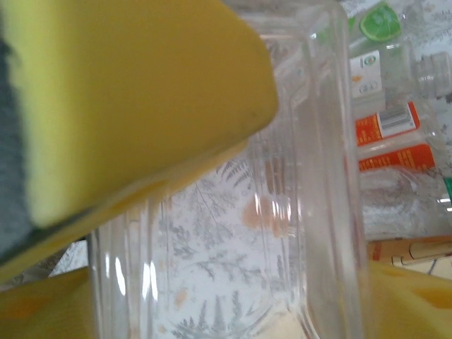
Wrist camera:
In the gripper's forward direction, the gap from the tips to the square-sided bottle at 250,253 measures 0.167 m.
The sideways correction needed to align the end effector with the orange-brown label at 397,120 is 0.136 m to the right.
Along where the gripper points, the separation between its tips and the orange-brown label at 397,120 is 0.144 m.
